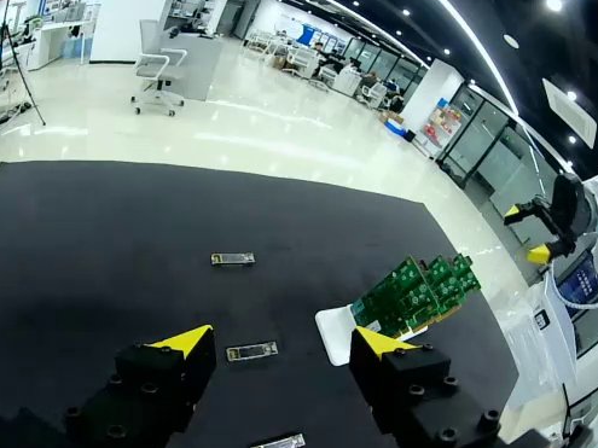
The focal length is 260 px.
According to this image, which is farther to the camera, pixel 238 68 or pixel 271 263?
pixel 238 68

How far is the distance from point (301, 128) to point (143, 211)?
3.097 m

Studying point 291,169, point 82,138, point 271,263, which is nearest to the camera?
point 271,263

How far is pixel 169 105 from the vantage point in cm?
213.0

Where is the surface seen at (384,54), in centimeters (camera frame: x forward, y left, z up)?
(549.5, -234.5, 459.1)

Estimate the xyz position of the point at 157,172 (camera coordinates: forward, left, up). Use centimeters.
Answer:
(37.6, 23.7, 9.0)

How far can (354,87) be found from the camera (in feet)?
19.083

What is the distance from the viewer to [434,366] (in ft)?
0.209

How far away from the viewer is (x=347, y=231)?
502mm

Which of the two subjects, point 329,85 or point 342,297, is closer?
point 342,297

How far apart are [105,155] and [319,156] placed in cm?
211.9

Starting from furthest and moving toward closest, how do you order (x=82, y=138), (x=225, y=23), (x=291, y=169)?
(x=225, y=23) > (x=291, y=169) > (x=82, y=138)

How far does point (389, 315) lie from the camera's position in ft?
0.863

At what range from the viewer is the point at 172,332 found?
227 millimetres

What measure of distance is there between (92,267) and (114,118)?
2.264 metres

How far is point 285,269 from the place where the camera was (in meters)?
0.363

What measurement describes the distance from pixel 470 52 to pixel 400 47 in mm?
2165

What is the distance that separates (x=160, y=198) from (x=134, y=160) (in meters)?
1.531

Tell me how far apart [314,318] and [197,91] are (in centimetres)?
290.2

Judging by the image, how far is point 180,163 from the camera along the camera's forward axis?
5.475ft

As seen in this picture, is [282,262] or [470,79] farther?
[470,79]

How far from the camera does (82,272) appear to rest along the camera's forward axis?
20.9cm

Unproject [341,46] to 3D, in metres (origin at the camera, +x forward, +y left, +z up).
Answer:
(5.321, -1.120, 4.573)
